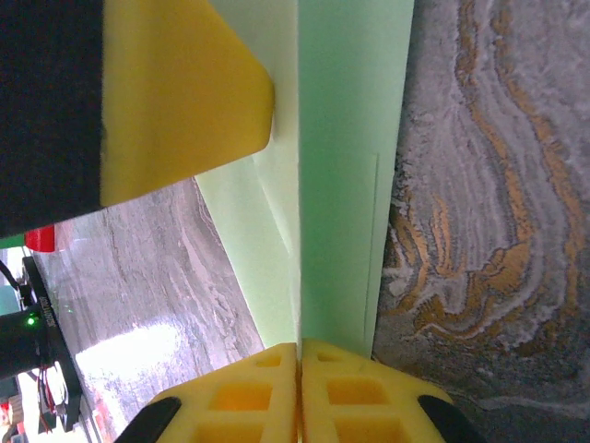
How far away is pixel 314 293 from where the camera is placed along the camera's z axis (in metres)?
0.092

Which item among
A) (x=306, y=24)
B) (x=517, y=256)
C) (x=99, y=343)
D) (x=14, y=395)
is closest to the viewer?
(x=517, y=256)

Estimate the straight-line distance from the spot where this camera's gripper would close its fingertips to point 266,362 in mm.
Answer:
17

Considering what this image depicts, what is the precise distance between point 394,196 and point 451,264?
0.73 inches

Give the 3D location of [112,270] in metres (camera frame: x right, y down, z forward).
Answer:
(-0.111, 0.030, 0.218)

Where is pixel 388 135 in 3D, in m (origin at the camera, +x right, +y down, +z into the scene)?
(0.020, -0.018, 0.076)

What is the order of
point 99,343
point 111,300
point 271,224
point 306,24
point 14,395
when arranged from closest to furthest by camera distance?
point 306,24
point 271,224
point 111,300
point 99,343
point 14,395

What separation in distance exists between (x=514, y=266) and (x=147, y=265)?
163mm

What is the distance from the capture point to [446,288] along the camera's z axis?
7.3 cm

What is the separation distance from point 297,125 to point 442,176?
0.037 metres

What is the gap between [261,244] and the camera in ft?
0.364

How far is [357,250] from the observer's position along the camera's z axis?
0.084m

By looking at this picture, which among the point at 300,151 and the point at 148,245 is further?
the point at 148,245

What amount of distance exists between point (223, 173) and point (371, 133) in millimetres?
59

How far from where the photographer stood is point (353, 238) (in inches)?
3.31

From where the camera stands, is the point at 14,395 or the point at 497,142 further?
the point at 14,395

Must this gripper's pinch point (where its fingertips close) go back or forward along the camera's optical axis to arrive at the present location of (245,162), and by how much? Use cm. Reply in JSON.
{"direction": "forward", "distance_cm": 1.8}

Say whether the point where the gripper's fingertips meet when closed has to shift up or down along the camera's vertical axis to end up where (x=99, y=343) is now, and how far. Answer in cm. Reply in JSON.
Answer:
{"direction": "down", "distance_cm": 5.3}

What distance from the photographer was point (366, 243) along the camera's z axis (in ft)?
0.271

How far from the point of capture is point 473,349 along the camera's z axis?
7.0 cm

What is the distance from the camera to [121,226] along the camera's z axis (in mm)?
199

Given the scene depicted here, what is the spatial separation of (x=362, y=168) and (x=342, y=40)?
2.8 cm

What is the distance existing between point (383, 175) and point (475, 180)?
0.019 m

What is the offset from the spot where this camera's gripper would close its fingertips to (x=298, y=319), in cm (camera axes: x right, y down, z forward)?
(-0.1, -0.9, 0.3)

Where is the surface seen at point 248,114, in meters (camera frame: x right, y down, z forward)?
(-0.009, -0.021, 0.071)

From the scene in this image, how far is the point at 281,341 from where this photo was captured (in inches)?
4.30

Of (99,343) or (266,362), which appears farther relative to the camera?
(99,343)
